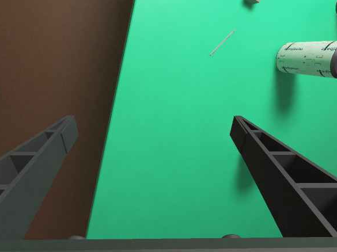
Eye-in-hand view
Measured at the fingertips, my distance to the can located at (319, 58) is 39.0 cm.
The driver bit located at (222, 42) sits 33.4 cm from the gripper's fingertips.
